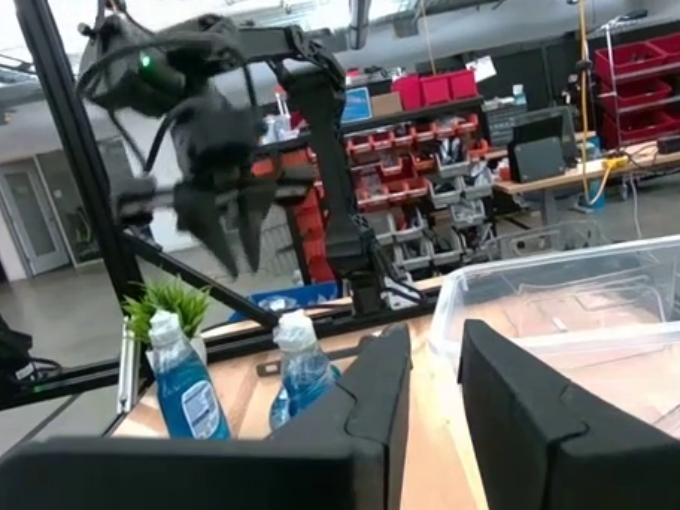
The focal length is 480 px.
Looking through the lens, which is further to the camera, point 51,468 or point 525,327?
point 525,327

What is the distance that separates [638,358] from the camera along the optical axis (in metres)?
0.274

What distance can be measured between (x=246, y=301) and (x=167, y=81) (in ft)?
1.389

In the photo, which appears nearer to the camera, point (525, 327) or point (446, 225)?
point (525, 327)

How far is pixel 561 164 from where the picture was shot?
2.241 m

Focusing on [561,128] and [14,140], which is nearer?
[561,128]

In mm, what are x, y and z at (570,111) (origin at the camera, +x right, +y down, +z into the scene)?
(1119, -699, 2231)

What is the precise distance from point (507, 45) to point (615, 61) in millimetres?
1038

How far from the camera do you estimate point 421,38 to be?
480.9 centimetres

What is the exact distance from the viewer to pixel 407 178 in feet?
7.864

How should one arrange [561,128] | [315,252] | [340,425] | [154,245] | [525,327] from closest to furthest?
[340,425] < [525,327] < [154,245] < [561,128] < [315,252]

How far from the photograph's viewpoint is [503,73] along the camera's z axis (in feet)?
15.323

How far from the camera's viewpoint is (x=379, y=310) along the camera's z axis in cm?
80.1

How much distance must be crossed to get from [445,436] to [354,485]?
18.46 inches

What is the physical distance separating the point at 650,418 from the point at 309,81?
598 millimetres

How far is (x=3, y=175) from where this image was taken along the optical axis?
16.656 ft

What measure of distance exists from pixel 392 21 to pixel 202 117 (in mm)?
4952

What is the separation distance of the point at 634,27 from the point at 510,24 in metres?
1.225

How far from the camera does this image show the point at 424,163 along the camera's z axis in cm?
233.5

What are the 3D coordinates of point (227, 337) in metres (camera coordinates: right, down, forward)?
(-0.189, 0.141, 0.840)

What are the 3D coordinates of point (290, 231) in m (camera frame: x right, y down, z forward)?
(-0.281, -0.134, 2.829)

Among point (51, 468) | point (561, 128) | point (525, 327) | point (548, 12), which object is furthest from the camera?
point (548, 12)

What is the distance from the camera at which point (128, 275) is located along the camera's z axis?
752mm
